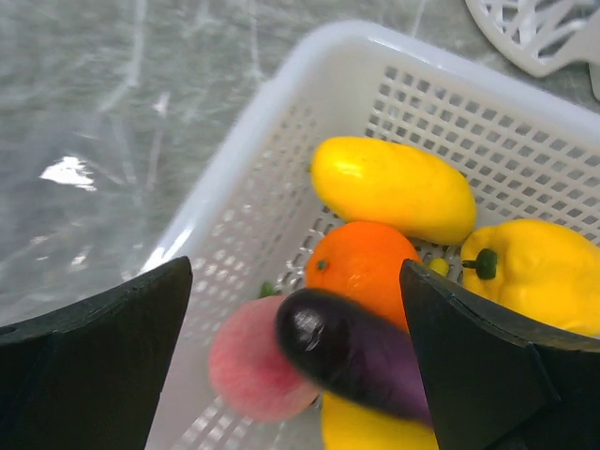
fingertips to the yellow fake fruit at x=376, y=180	10.4cm
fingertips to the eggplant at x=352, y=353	4.8cm
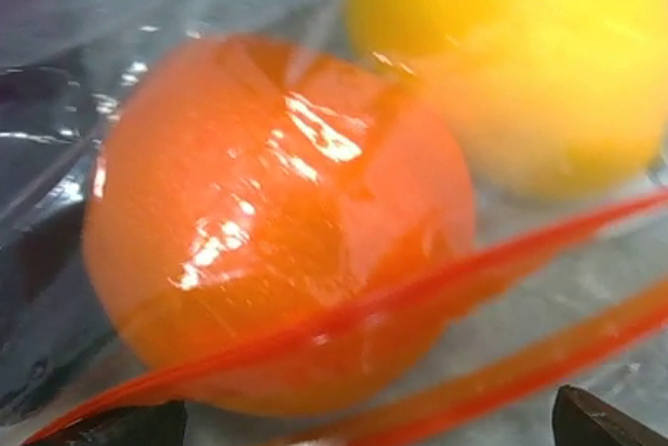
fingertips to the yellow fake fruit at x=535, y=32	9.2cm
